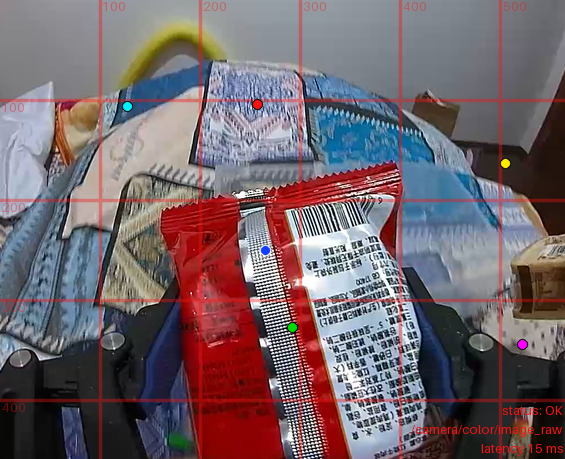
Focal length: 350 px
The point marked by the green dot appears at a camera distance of 9 centimetres.
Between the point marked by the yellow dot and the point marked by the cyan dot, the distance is 213 centimetres.
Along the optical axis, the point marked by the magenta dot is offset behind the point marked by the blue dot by 15 centimetres.
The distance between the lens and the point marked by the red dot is 51 centimetres.
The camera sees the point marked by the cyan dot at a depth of 60 centimetres.
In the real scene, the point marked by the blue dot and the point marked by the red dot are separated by 46 centimetres, point to point.
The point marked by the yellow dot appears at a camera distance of 183 centimetres.
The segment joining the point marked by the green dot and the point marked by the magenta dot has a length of 29 centimetres.
